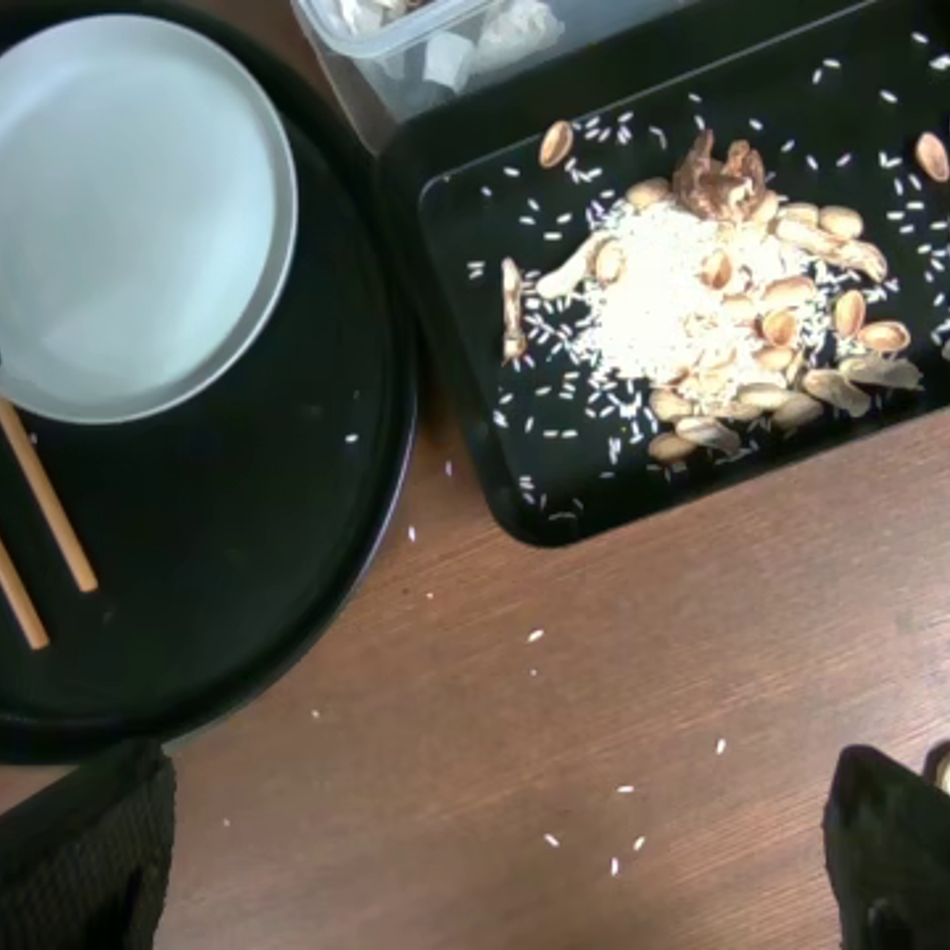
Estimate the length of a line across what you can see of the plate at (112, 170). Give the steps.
True span ≈ 18.4 cm
Edge pixels: (0, 57), (222, 371)
Span in the image = √((222 - 0)² + (371 - 57)²) = 385 px
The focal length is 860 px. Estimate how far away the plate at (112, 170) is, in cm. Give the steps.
Distance from the camera = focal length × true span / span in the image = 860 × 18.4 / 385 = 41.1 cm
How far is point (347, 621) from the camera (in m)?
0.391
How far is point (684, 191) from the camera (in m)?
0.363
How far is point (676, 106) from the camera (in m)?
0.379
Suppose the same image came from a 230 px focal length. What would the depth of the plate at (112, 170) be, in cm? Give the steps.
Distance from the camera = focal length × true span / span in the image = 230 × 18.4 / 385 = 11.0 cm
